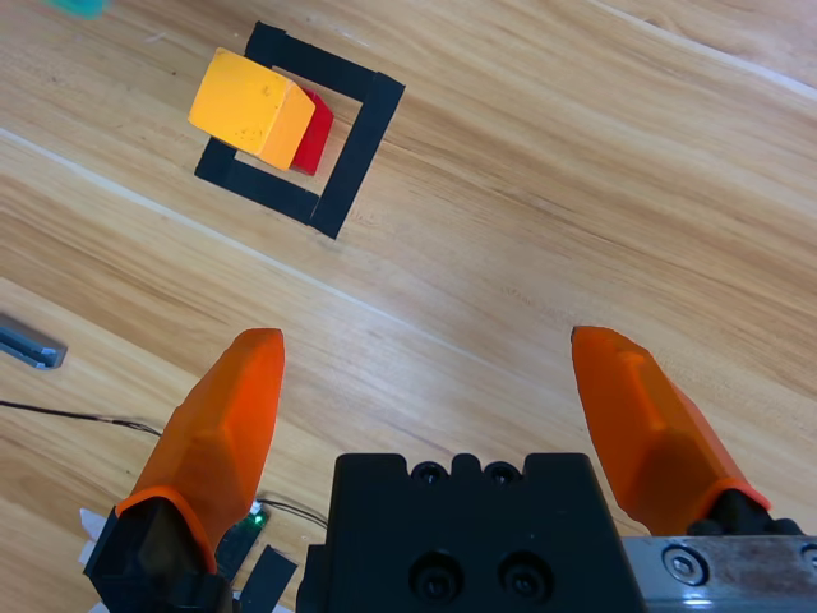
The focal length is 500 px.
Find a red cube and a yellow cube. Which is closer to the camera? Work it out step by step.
Red cube: pixel (310, 134), depth ~ 27.9 cm
Yellow cube: pixel (248, 106), depth ~ 23.2 cm
Compare the depths: 23.2 < 27.9
Closer: yellow cube
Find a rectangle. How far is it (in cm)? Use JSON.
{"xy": [354, 153], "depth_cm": 30.8}
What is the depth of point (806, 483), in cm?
29.4
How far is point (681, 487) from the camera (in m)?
0.098
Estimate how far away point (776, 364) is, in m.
0.291
